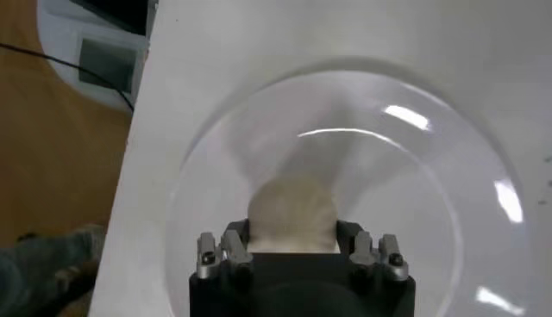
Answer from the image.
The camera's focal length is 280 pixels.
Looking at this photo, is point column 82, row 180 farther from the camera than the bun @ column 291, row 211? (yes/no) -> Yes.
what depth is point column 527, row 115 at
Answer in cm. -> It's about 26.0 cm away.
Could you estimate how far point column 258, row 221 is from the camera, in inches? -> 8.7 in from the camera.
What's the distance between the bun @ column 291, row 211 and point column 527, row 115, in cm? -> Close to 23.9 cm.
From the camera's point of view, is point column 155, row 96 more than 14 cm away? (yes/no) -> Yes.
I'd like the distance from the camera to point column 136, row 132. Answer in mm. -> Point column 136, row 132 sits about 281 mm away.
